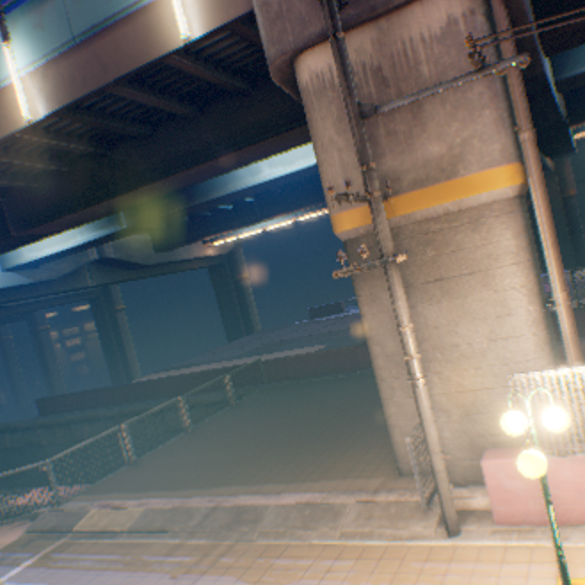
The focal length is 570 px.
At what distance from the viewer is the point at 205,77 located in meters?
13.6

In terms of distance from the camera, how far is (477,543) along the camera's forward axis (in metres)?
7.77

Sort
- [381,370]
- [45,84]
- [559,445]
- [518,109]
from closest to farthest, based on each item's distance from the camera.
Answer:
[559,445] → [518,109] → [381,370] → [45,84]

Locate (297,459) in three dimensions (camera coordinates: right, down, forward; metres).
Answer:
(0.15, 3.77, 12.71)

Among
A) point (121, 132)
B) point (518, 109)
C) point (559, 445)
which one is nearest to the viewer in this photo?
point (559, 445)

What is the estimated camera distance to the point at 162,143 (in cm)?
1683

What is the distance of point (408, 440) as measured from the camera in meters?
8.54

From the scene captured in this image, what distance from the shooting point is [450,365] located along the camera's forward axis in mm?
9547

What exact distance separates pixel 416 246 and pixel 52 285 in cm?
2863

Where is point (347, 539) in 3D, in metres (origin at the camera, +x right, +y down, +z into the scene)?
(0.89, 3.91, 8.85)

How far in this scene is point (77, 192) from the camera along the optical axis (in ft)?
61.3

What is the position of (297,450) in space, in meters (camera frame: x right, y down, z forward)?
(0.16, 3.74, 13.33)

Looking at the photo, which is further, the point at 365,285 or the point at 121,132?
the point at 121,132

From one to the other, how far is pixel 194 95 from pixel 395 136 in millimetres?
7650

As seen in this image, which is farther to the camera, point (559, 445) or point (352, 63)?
point (352, 63)

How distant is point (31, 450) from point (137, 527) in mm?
21397

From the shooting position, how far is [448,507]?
8.05m

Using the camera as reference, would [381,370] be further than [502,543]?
Yes

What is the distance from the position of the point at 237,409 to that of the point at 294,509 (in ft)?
31.4

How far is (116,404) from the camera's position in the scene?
26.6 metres

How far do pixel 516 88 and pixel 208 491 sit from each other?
971cm

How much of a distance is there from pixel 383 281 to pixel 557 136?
19.1 meters

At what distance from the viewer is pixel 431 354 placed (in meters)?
9.69
